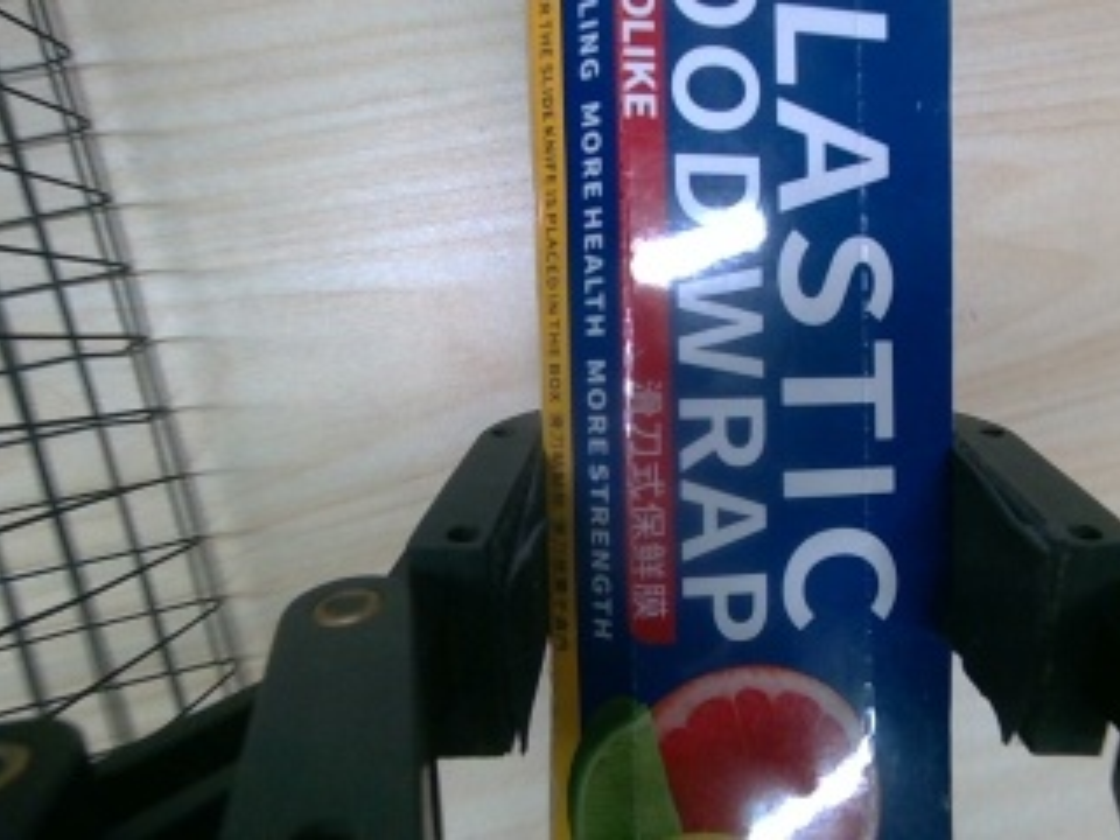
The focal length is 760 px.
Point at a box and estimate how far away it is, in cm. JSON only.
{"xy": [743, 155], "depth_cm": 8.7}
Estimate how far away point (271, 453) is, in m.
0.148
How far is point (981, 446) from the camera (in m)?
0.090
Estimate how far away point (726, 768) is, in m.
0.083
